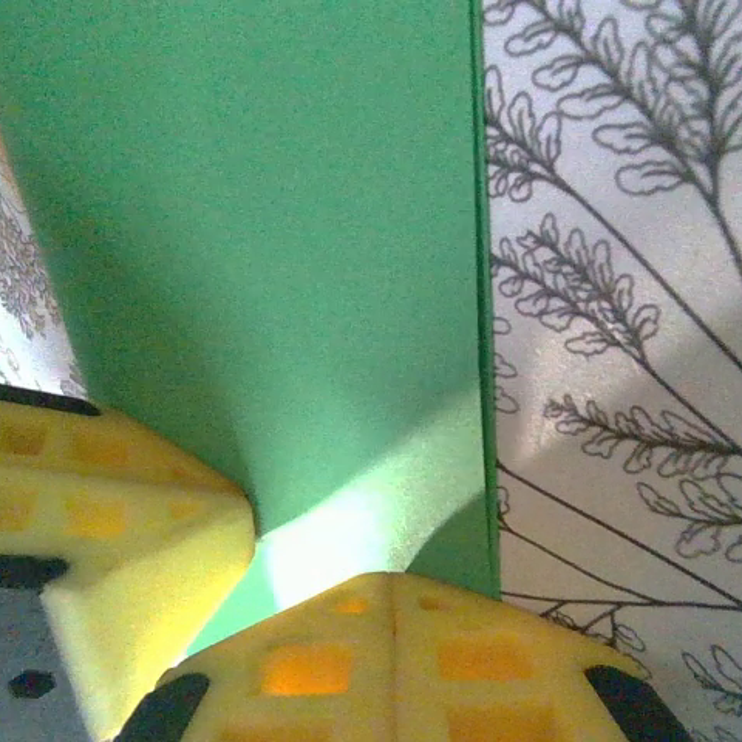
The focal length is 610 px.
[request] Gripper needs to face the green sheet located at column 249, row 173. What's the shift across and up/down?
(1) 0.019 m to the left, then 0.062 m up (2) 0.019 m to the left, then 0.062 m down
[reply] 1
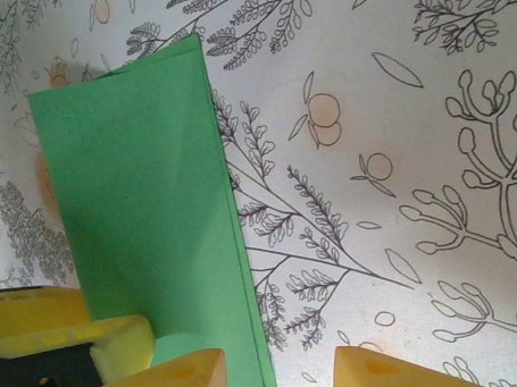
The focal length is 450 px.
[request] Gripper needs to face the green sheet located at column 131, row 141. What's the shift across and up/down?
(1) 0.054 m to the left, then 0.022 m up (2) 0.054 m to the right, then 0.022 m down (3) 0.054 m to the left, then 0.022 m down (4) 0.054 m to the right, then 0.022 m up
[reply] 1
